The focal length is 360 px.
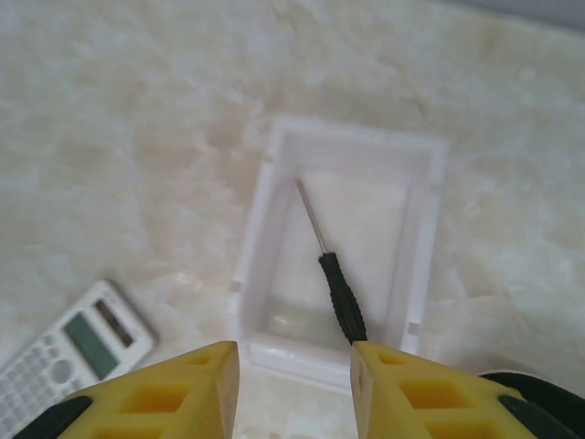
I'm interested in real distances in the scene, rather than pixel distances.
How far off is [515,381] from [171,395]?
9.22 inches

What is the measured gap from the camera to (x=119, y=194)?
34.4 cm

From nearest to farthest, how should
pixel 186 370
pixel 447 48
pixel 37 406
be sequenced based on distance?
1. pixel 186 370
2. pixel 37 406
3. pixel 447 48

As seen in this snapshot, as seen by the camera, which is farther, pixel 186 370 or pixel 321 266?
pixel 321 266

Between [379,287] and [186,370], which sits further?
[379,287]

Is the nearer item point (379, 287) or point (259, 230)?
point (259, 230)

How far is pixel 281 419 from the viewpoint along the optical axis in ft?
0.93

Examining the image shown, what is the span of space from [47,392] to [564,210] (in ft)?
1.48

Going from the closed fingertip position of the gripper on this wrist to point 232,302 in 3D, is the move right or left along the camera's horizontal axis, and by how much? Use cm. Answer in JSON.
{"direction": "left", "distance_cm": 3.9}

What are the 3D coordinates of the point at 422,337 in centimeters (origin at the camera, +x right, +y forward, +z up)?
(10.3, 28.4, -9.1)

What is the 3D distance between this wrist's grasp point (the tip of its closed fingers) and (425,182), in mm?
177

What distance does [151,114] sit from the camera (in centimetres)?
35.9

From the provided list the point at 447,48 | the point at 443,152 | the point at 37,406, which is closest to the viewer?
the point at 443,152

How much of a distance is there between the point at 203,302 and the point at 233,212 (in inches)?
3.26

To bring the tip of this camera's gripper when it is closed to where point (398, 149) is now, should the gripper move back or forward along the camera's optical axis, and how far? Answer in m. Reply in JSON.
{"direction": "forward", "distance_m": 0.146}

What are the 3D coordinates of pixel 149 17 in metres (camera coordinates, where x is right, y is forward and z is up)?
(-0.156, 0.386, 0.223)

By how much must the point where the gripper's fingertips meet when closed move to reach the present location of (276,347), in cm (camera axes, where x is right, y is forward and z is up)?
(-1.2, 16.1, -5.2)

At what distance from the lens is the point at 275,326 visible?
0.30 m

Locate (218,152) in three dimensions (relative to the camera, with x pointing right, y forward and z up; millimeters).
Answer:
(-71, 341, 67)

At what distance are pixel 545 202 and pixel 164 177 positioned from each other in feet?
1.10

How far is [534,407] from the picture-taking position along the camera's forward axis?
0.200ft

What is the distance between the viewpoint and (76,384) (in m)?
0.29

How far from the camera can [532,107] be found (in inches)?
12.37

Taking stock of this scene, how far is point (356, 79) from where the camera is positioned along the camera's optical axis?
1.117ft

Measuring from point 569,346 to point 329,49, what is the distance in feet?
1.07

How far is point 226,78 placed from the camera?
0.36 m

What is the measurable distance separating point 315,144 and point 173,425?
0.22m
